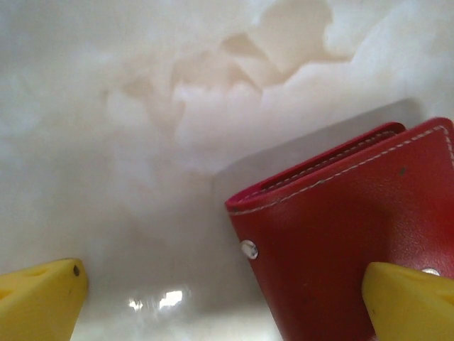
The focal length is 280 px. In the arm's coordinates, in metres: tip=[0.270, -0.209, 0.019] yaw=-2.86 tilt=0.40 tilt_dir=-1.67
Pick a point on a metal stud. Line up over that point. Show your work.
Metal stud: pixel (250, 249)
Going straight down, the gripper lands at: (221, 265)
Gap right in the picture ≈ 0.007 m
Gap up in the picture ≈ 0.010 m
Picture right, in the arm's axes = (cos(yaw), sin(yaw)) = (cos(-2.86), sin(-2.86)) = (-0.961, -0.278)
Picture up, in the arm's axes = (-sin(yaw), cos(yaw)) = (0.278, -0.961)
Move = gap right × picture right + gap up × picture up = 0.007 × (-0.961, -0.278) + 0.010 × (0.278, -0.961) = (-0.004, -0.012) m
Goal = tip + move = (0.270, -0.209) + (-0.004, -0.012) = (0.266, -0.221) m
Distance to move = √((-0.004)² + (-0.012)²) = 0.013 m
Lined up already (within 0.02 m)? 0.013 < 0.02, so yes
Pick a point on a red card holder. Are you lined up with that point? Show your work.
Red card holder: pixel (371, 200)
Going straight down, the gripper lands at: (221, 265)
Gap right in the picture ≈ 0.045 m
Gap up in the picture ≈ 0.026 m
Picture right, in the arm's axes = (cos(yaw), sin(yaw)) = (cos(-2.86), sin(-2.86)) = (-0.961, -0.278)
Picture up, in the arm's axes = (-sin(yaw), cos(yaw)) = (0.278, -0.961)
Move = gap right × picture right + gap up × picture up = 0.045 × (-0.961, -0.278) + 0.026 × (0.278, -0.961) = (-0.036, -0.037) m
Goal = tip + move = (0.270, -0.209) + (-0.036, -0.037) = (0.234, -0.246) m
Distance to move = √((-0.036)² + (-0.037)²) = 0.052 m
Lined up (within 0.02 m)? 0.052 ≥ 0.02, so no
